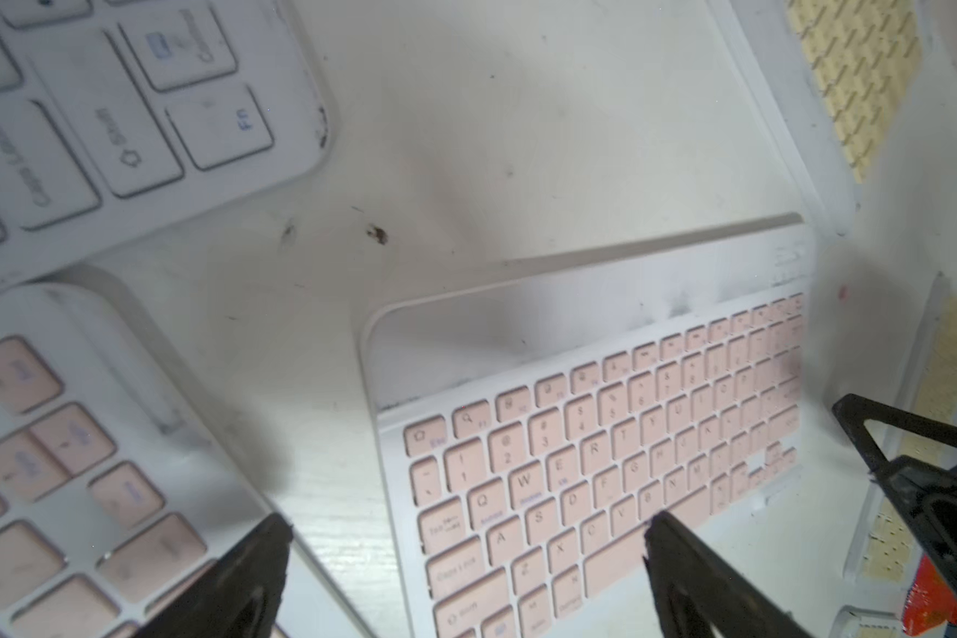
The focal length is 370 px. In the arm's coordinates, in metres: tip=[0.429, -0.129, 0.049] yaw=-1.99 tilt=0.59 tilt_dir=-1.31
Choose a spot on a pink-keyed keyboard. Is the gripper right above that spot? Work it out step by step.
Pink-keyed keyboard: at (543, 470)
Going straight down, the gripper lands at: (423, 471)
Offset right in the image ≈ 0.048 m
Offset up in the image ≈ -0.010 m
Image right, in the arm's axes = (cos(yaw), sin(yaw)) = (cos(-1.99), sin(-1.99)) = (-0.407, -0.913)
Image up, in the arm's axes = (-sin(yaw), cos(yaw)) = (0.913, -0.407)
Move = offset right × image right + offset up × image up = 0.048 × (-0.407, -0.913) + (-0.010) × (0.913, -0.407) = (-0.029, -0.040) m
Goal = tip + move = (0.429, -0.129) + (-0.029, -0.040) = (0.400, -0.169) m
Length of the move = √((-0.029)² + (-0.040)²) = 0.049 m
Lined up (within 0.02 m)? 0.049 ≥ 0.02, so no
